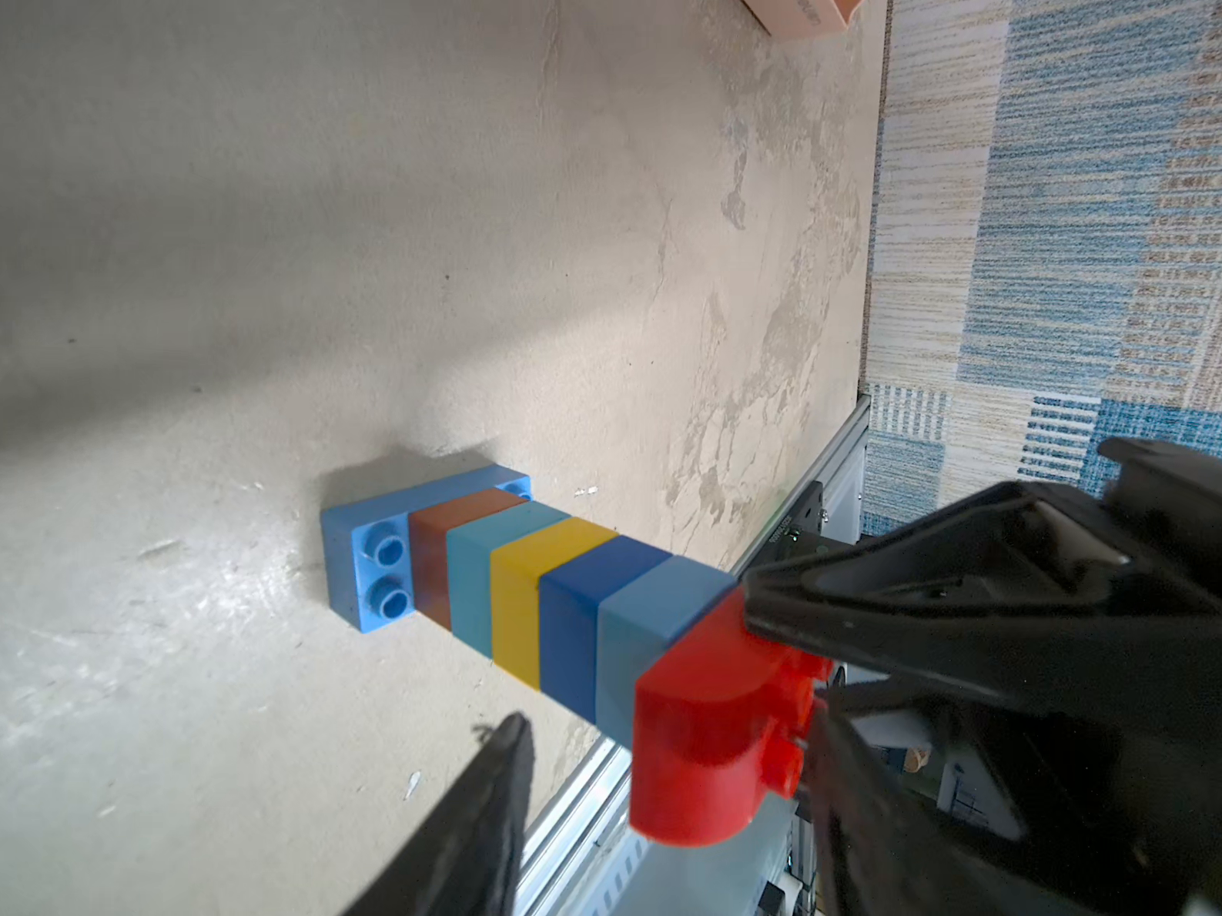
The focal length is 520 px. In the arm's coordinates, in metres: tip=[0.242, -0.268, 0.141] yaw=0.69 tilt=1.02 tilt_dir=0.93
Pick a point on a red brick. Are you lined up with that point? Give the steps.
Red brick: pixel (703, 743)
Where the gripper would land if lowered straight down: (679, 739)
Offset right in the image ≈ 0.001 m
Offset up in the image ≈ 0.000 m
Image right, in the arm's axes = (cos(yaw), sin(yaw)) = (cos(0.69), sin(0.69)) = (0.771, 0.637)
Image up, in the arm's axes = (-sin(yaw), cos(yaw)) = (-0.637, 0.771)
Move = offset right · image right + offset up · image up = 0.001 · (0.771, 0.637) + 0.000 · (-0.637, 0.771) = (0.001, 0.001) m
New position = tip + move = (0.242, -0.268) + (0.001, 0.001) = (0.243, -0.267) m
Length of the move = √(0.001² + 0.001²) = 0.001 m
Lined up (within 0.02 m)? 0.001 < 0.02, so yes
